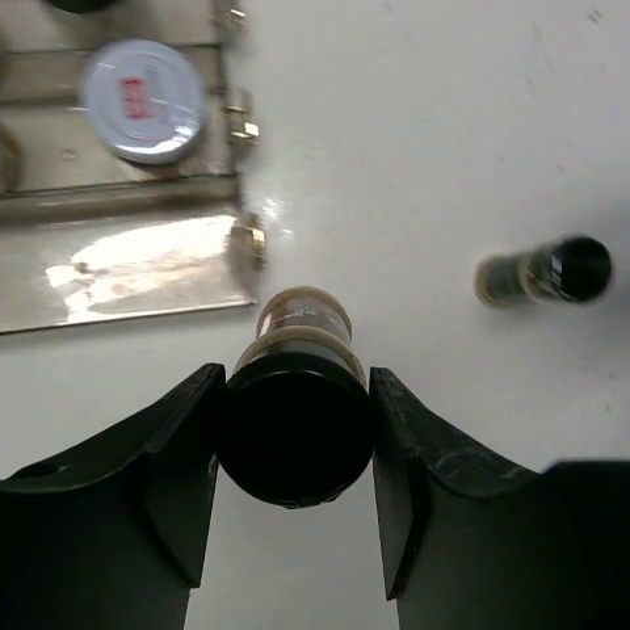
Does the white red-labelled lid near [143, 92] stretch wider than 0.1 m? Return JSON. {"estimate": false}
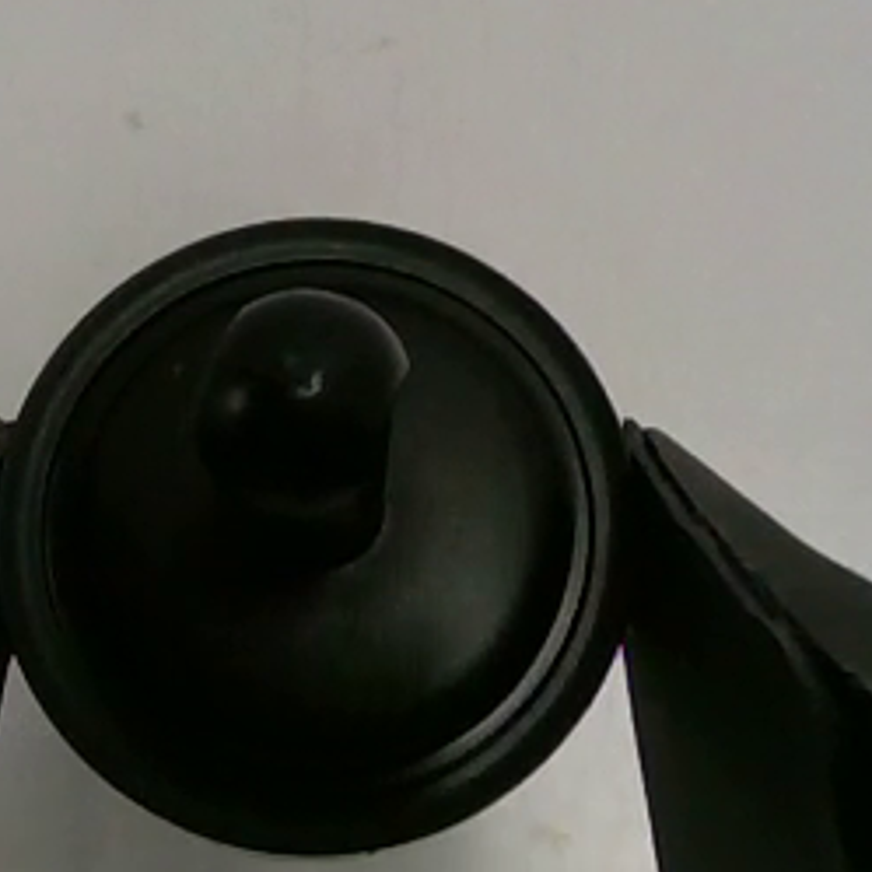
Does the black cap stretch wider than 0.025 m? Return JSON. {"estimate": true}
